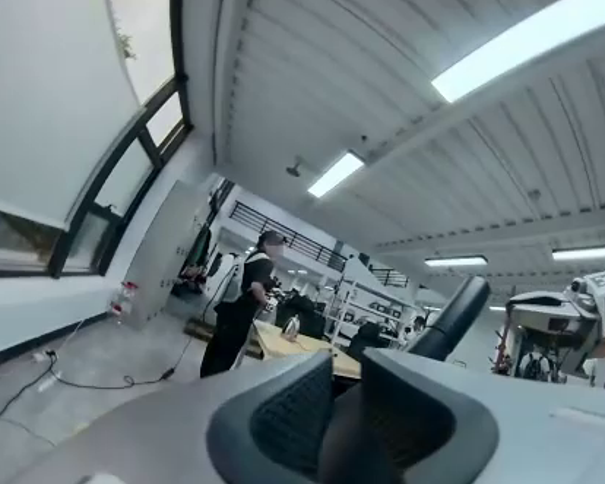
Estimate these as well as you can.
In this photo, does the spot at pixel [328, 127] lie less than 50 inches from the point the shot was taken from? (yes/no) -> No
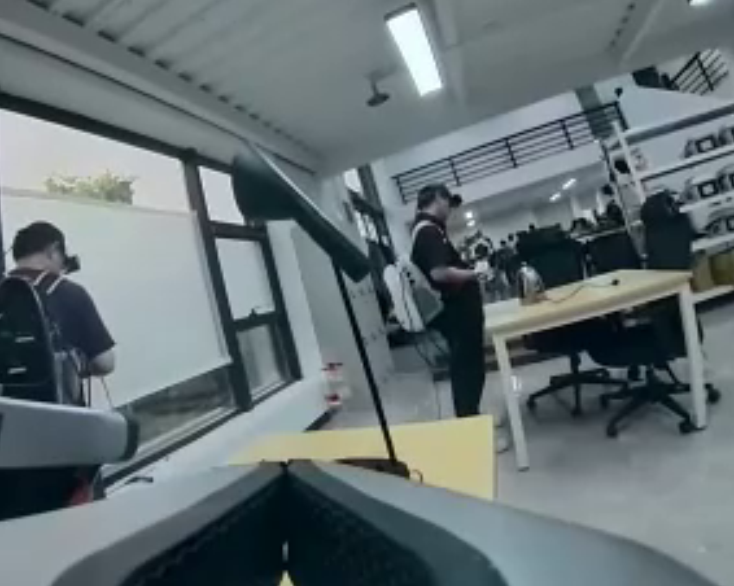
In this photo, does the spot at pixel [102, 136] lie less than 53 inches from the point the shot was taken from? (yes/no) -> No
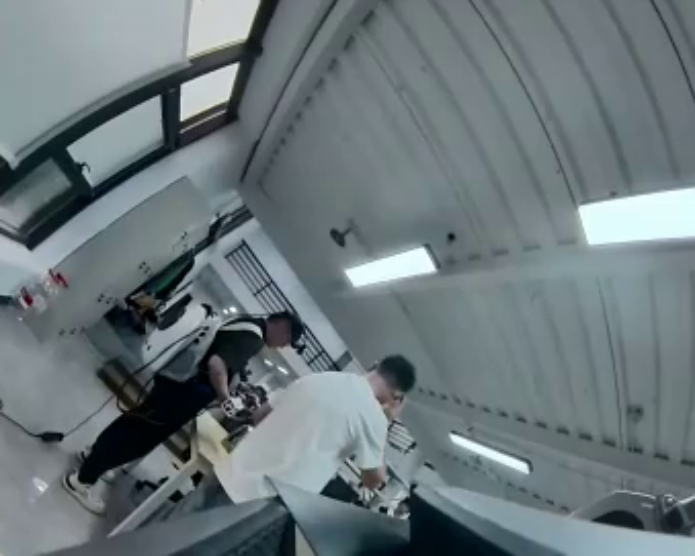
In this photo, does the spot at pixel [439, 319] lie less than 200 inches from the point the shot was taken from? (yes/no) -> Yes
